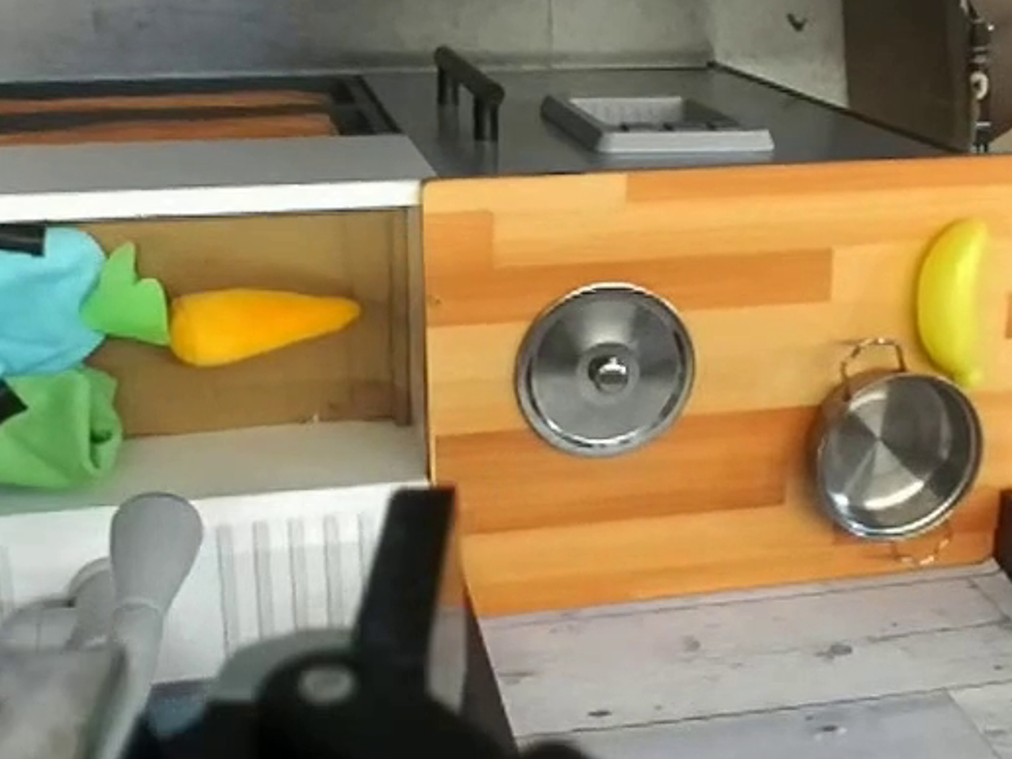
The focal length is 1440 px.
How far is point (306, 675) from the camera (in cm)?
11.4
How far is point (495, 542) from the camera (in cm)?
80.9
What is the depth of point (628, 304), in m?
0.778
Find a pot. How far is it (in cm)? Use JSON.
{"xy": [895, 434], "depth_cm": 84.6}
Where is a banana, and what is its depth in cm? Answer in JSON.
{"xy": [956, 257], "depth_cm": 80.2}
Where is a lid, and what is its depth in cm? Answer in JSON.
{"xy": [607, 365], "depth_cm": 78.4}
